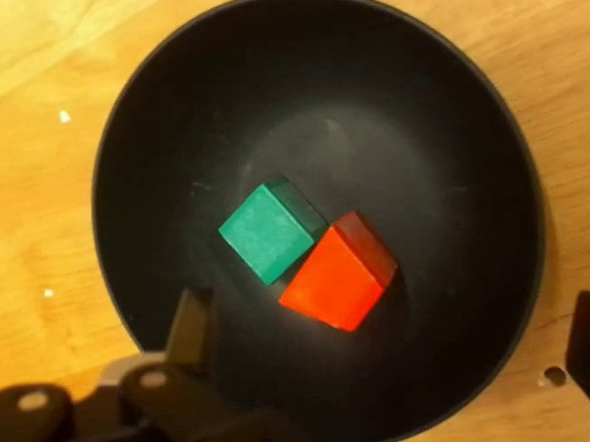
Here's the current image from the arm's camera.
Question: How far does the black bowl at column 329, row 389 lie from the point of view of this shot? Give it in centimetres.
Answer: 28.1 cm.

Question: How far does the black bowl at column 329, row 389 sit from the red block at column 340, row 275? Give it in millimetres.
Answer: 55 mm.

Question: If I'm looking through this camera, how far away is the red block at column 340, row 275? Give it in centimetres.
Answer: 25.7 cm.

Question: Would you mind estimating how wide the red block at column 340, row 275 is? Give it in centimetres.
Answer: 3.3 cm.

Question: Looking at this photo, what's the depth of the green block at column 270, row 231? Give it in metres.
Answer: 0.272 m.

